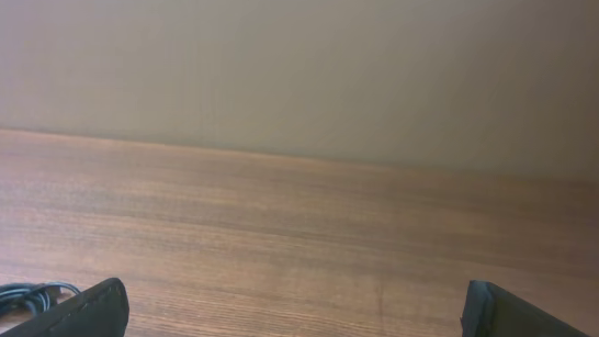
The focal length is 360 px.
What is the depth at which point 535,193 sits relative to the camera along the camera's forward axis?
562 millimetres

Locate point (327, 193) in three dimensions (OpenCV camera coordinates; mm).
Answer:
(41, 37, 523)

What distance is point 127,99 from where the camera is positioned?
24.93 inches

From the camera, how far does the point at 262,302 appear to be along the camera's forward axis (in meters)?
0.330

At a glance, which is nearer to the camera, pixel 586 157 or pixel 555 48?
pixel 555 48

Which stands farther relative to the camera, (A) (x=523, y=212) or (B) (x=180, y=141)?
(B) (x=180, y=141)

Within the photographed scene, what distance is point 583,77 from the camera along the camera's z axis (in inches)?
21.60

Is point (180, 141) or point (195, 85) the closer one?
point (195, 85)

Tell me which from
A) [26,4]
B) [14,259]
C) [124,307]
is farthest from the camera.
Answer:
[26,4]

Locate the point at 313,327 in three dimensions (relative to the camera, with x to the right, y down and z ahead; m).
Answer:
(0.012, 0.138, 0.308)

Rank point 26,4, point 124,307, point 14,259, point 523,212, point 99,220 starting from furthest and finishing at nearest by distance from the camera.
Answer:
point 26,4
point 523,212
point 99,220
point 14,259
point 124,307

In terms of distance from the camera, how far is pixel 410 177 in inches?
23.25

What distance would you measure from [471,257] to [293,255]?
0.675 feet

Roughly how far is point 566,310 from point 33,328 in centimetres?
43.2

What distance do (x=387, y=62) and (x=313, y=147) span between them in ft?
0.628

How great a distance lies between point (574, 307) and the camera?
348 millimetres

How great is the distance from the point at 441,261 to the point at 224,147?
16.49 inches

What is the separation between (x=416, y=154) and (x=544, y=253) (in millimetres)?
256

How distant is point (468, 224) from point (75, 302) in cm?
48.3

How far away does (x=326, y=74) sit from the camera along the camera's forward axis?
585 millimetres

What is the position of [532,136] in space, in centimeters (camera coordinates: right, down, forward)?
(39.3, -5.4, 59.4)

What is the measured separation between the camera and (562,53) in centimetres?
53.8

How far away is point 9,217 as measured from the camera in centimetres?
42.0
